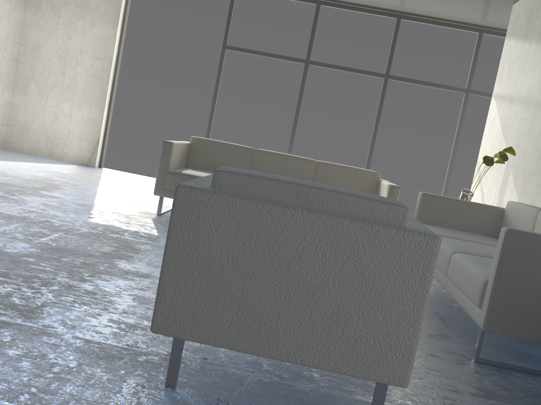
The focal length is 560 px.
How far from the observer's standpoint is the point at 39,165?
6.06m

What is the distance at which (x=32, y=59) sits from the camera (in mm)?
6816

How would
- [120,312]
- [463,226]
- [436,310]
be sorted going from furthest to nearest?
[463,226] → [436,310] → [120,312]

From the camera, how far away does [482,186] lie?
5382 mm

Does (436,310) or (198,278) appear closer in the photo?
(198,278)

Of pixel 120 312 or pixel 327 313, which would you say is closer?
pixel 327 313

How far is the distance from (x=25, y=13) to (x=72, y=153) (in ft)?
5.85

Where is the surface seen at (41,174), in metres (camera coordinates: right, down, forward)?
(-2.23, -0.28, 5.47)

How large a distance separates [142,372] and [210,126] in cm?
540

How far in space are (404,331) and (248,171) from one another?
634mm

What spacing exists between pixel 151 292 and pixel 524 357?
173 cm

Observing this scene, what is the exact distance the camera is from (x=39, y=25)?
6.77 metres

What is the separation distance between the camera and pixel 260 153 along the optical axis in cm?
494

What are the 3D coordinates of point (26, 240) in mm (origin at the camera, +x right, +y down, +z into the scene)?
(-1277, 201, 2937)

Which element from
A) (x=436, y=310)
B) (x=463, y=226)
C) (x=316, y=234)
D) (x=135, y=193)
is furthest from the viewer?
(x=135, y=193)

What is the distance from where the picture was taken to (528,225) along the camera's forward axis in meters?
3.55

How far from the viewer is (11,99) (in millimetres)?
6884

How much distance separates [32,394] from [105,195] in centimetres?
363

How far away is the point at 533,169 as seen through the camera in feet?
14.0

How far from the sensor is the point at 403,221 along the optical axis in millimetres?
1600

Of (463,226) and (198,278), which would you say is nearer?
(198,278)

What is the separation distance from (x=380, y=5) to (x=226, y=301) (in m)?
5.67

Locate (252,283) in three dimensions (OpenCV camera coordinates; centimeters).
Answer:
(-5, 23, 158)
